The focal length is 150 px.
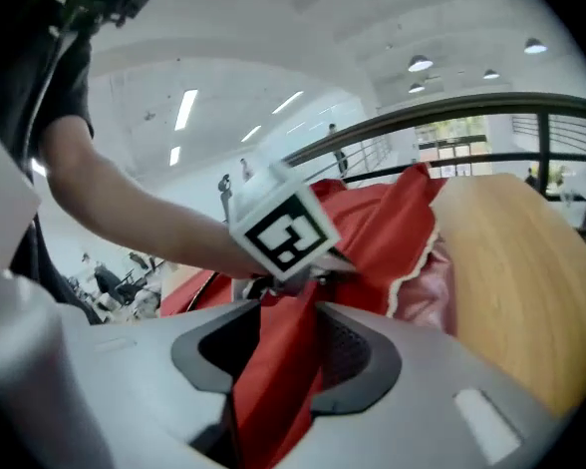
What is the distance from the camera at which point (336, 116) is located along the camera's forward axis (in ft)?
13.508

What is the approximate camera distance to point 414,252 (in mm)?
228

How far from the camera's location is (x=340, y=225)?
1.405 ft

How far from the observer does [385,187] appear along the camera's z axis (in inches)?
20.09

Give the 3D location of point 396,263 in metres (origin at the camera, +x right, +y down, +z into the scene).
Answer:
(0.176, 0.051, 0.229)

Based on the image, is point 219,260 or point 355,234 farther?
point 355,234

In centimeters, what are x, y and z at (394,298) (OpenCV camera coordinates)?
(14.0, 9.0, 18.0)

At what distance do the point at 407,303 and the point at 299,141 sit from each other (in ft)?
21.122

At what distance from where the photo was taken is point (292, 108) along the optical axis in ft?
14.848

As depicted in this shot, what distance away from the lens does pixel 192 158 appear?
493.1 cm

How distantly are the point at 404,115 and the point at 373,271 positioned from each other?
62.6 cm

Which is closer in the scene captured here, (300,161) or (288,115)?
(300,161)

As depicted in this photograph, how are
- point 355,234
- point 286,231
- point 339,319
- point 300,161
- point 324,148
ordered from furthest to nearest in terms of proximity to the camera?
point 300,161
point 324,148
point 355,234
point 286,231
point 339,319

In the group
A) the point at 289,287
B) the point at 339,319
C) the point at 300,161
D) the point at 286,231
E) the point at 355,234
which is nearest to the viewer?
the point at 339,319

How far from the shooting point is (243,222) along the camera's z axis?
4.36 inches

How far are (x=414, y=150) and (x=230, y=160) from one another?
26.012 feet

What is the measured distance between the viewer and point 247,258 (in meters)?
0.148

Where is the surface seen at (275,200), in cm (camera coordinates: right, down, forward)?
(-1.3, -2.5, 10.7)

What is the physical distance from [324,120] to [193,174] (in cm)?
532.1

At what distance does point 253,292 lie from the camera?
0.183 meters

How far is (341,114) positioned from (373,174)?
5058 mm

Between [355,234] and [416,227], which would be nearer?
[416,227]

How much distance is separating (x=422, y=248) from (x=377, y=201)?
262 millimetres
